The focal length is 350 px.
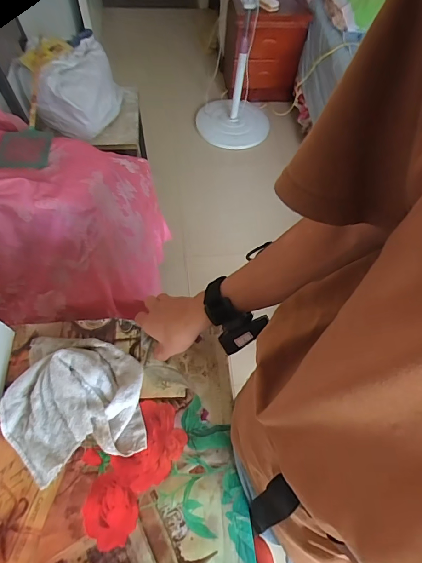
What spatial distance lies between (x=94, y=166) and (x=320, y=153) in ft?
2.54

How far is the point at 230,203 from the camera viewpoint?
1.74m

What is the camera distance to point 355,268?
347 mm

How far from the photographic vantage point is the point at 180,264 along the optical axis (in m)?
1.54

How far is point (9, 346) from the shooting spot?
1.819 feet

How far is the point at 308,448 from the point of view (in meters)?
0.28

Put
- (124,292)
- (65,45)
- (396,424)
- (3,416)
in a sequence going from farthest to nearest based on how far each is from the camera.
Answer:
(65,45) → (124,292) → (3,416) → (396,424)

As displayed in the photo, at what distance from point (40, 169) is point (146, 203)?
301mm

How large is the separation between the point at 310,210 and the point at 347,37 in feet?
6.36

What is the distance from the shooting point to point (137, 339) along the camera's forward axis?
57.6 cm

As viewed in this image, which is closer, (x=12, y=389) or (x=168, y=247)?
(x=12, y=389)

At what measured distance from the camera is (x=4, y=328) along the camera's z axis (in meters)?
0.56

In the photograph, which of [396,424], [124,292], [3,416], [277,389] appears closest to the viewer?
[396,424]

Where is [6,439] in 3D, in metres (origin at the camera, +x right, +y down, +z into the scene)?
(-0.286, 0.220, 0.493)

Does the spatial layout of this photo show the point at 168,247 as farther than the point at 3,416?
Yes

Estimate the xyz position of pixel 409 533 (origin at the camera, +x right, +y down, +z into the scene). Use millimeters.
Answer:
(120, 152, 213)

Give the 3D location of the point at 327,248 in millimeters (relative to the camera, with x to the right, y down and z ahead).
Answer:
(119, -34, 362)

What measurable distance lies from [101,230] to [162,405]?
1.642 feet

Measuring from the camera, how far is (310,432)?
0.910 feet

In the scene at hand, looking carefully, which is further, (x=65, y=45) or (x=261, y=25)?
(x=261, y=25)

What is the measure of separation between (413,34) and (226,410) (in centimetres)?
47.5

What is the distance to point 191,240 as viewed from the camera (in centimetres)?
160.9

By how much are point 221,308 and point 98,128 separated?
1.12 m
